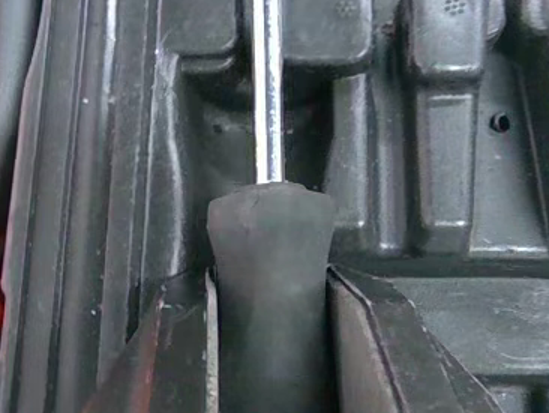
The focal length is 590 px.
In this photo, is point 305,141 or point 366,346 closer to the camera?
point 366,346

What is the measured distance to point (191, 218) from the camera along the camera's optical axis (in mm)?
103

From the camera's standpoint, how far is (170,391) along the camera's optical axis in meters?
0.063

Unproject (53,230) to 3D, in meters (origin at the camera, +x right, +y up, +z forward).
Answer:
(-0.035, -0.004, 0.092)

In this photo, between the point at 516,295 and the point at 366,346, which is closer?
the point at 366,346

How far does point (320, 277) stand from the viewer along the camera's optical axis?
3.43 inches

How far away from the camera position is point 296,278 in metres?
0.085

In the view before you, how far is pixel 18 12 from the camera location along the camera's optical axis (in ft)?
0.349

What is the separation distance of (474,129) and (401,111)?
13 millimetres

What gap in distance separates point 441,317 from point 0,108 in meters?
0.085

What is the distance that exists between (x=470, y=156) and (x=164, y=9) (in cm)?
5.9

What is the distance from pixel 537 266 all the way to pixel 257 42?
0.203 feet

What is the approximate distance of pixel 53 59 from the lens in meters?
0.100

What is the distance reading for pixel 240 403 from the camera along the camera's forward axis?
82 millimetres

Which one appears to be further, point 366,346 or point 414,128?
point 414,128

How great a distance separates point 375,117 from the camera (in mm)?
110

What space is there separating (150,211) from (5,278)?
0.085ft

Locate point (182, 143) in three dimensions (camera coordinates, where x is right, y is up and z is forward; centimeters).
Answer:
(-1.6, 1.1, 10.5)

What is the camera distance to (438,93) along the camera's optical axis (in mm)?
106

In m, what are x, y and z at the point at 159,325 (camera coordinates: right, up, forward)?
(-0.015, -0.015, 0.074)

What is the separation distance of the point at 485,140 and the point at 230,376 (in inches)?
2.45
